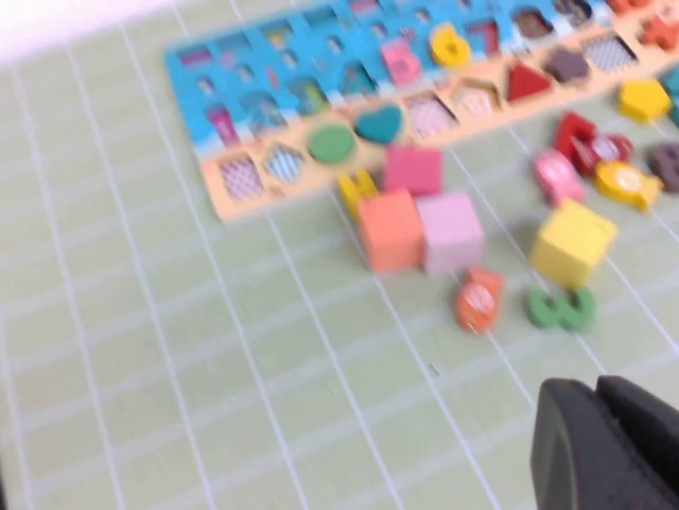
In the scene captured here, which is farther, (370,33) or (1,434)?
(370,33)

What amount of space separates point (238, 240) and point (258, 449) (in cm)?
14.5

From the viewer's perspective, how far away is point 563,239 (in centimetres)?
39.0

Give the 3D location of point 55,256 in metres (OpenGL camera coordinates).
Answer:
(-0.199, 0.003, -0.453)

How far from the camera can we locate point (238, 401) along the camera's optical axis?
39.2 cm

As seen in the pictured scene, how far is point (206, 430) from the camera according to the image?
384 mm

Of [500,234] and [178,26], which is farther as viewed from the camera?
[178,26]

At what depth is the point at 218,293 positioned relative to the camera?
0.43 metres

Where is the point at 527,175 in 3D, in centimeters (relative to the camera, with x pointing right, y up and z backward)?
(13.0, 6.0, -45.4)

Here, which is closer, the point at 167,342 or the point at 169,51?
the point at 167,342

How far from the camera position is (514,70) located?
0.49m

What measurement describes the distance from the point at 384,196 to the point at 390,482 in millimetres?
174

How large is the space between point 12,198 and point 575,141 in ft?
1.34

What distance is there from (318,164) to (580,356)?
0.22m

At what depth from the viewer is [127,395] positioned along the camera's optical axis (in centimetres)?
39.9

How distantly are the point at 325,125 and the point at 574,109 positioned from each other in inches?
7.25

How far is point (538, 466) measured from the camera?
0.11m

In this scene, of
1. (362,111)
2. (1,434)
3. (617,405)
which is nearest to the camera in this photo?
(617,405)

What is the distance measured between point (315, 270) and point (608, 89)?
0.855 feet

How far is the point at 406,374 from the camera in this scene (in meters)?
0.39

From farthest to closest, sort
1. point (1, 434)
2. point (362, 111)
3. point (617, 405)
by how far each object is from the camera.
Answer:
point (362, 111), point (1, 434), point (617, 405)

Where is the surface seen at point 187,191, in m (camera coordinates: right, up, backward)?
(-0.113, 0.050, -0.471)

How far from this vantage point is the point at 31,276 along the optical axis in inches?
17.58
